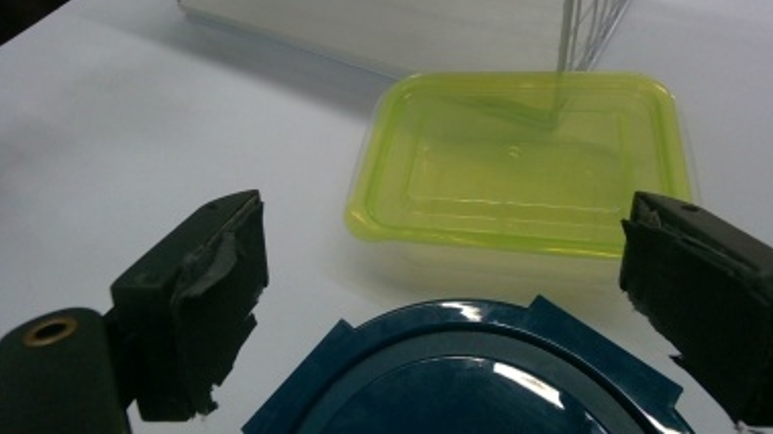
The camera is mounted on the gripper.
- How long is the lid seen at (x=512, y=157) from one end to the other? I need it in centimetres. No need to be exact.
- It's 15 centimetres long.
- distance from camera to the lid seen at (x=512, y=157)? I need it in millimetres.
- Its depth is about 225 millimetres.
